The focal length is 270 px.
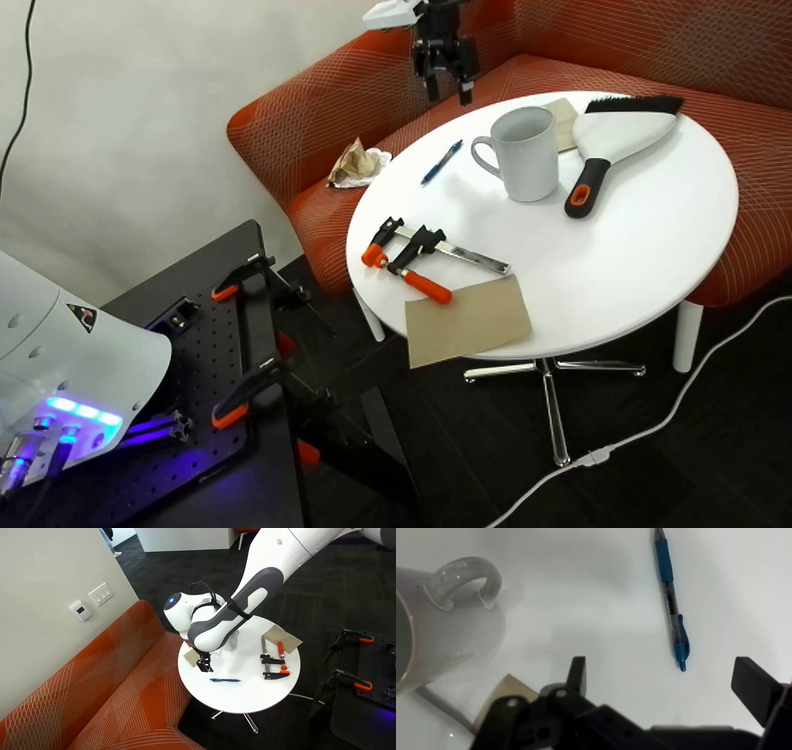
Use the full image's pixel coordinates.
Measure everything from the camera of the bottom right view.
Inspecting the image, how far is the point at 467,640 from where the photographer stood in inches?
8.77

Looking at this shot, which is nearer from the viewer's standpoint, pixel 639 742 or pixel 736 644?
pixel 639 742

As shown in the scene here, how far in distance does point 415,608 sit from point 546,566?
13.5cm

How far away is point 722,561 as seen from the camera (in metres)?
0.260

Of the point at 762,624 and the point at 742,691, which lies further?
the point at 762,624

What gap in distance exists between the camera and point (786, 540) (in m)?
0.254

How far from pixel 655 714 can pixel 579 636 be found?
0.376 ft

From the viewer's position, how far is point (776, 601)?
263 mm

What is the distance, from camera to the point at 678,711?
0.926 feet

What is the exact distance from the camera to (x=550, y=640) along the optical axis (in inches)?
11.19

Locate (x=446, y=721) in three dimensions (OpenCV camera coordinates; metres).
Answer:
(-0.152, 0.086, 0.292)

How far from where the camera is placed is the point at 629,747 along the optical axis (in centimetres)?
7.8

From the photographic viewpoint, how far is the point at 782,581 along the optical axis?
26.0cm

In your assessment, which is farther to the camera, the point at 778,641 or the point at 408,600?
the point at 778,641

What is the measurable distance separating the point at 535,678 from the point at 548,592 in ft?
0.302

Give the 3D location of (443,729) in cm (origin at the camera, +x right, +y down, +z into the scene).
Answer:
(-15.4, 9.3, 29.1)

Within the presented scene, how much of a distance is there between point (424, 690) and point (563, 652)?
6.21 inches
